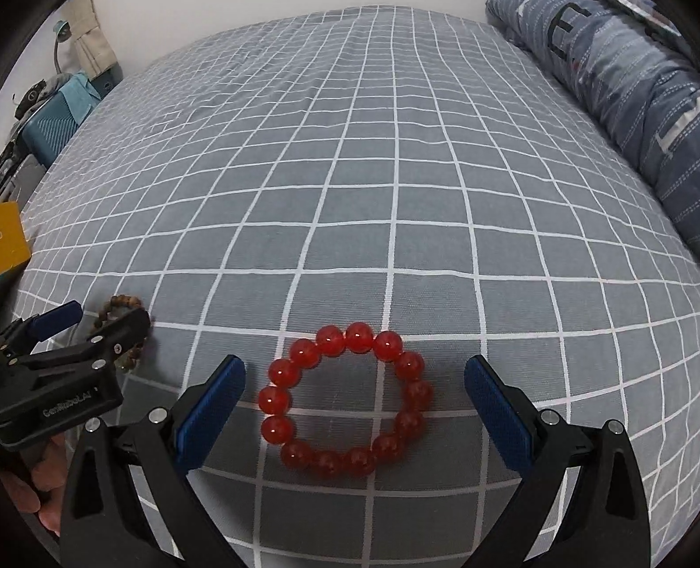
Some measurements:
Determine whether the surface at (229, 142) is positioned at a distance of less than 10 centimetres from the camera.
No.
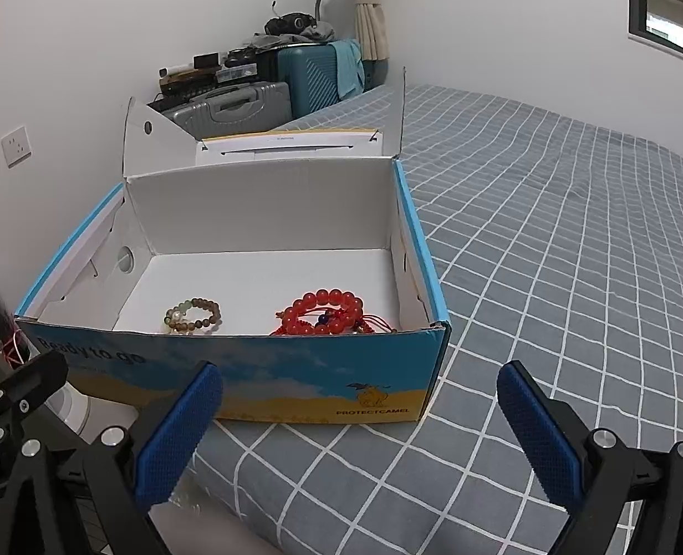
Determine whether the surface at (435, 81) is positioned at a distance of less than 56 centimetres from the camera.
No.
